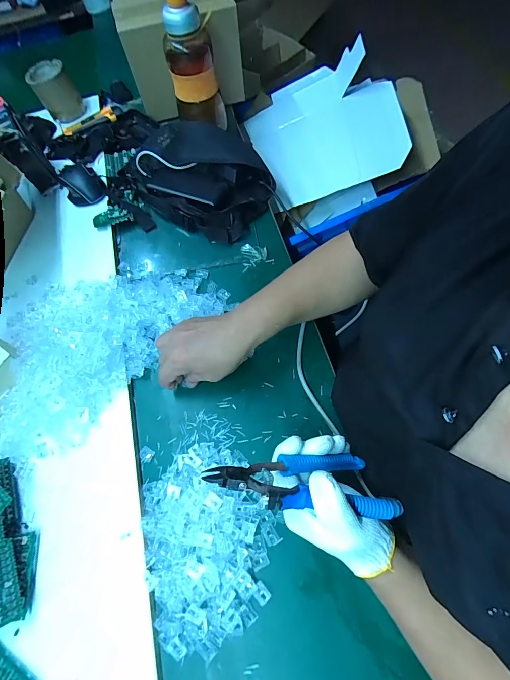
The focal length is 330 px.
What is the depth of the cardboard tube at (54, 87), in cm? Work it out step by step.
Edge pixels: (37, 62), (71, 122)
Actual size ≈ 15.2 cm
Apparent size = √((71 − 37)² + (122 − 62)²) = 69 px
Depth = focal length × actual size ÷ apparent size = 330 × 15.2 ÷ 69 = 72.7 cm
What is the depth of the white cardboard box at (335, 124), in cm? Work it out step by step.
Edge pixels: (269, 171), (395, 91)
Actual size ≈ 35.6 cm
Apparent size = √((395 − 269)² + (171 − 91)²) = 149 px
Depth = focal length × actual size ÷ apparent size = 330 × 35.6 ÷ 149 = 78.8 cm
